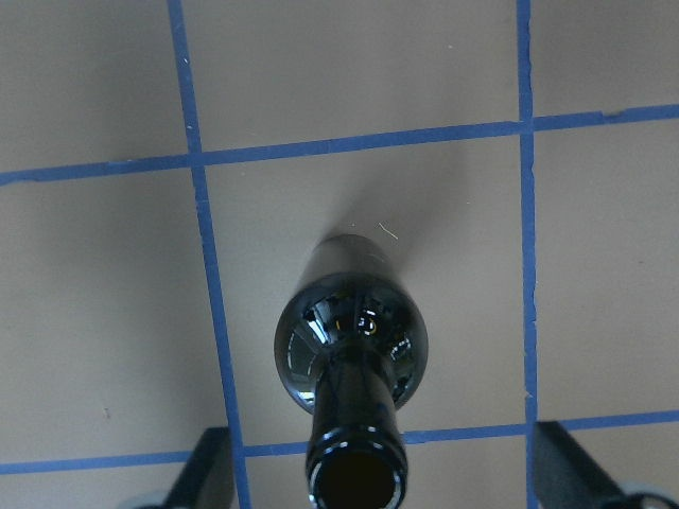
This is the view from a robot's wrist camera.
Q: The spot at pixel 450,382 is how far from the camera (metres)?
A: 0.391
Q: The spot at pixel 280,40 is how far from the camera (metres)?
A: 0.345
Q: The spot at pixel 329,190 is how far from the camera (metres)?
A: 0.364
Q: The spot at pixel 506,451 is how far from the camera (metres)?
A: 0.402
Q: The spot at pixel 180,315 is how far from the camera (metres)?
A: 0.384
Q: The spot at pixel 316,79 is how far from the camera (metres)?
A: 0.349
